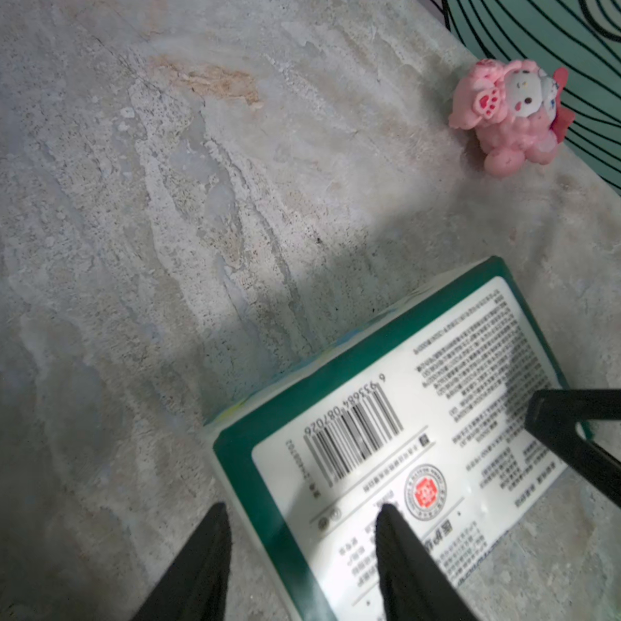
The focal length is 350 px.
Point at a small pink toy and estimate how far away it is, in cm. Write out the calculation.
Position in the image: (507, 98)
Opposite edges: (450, 116), (573, 120)
Apparent size = sqrt((573 - 450)^2 + (120 - 116)^2) = 123 px
Physical size: about 7.2 cm
Depth = focal length * physical size / apparent size = 350 * 7.2 / 123 = 20.5 cm
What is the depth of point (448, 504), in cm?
13.2
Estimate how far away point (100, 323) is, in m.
0.15
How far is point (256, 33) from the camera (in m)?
0.20
